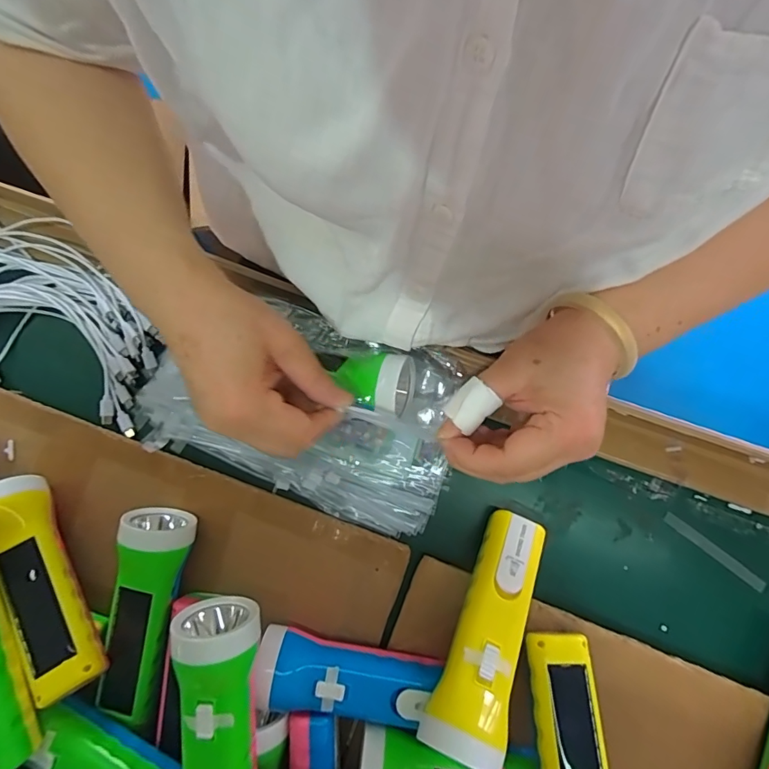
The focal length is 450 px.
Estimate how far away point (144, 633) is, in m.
0.323
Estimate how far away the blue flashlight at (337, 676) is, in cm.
33.0
